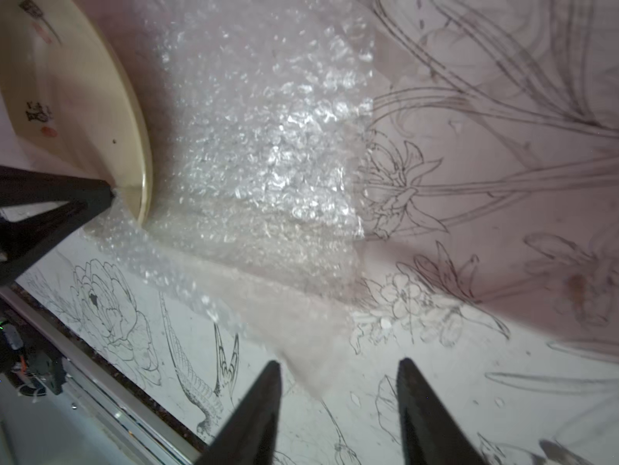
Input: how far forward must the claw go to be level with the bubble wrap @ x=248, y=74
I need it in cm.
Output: 8.8 cm
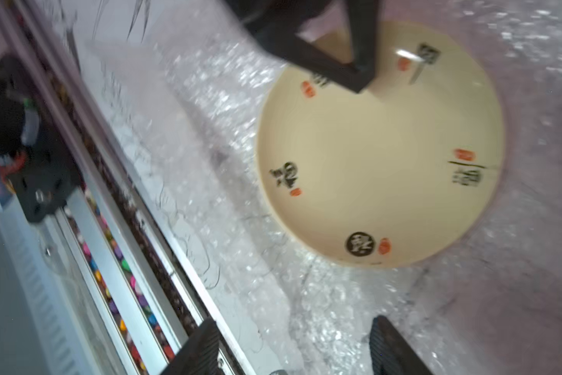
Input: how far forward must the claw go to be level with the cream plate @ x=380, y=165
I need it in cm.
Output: 10.8 cm
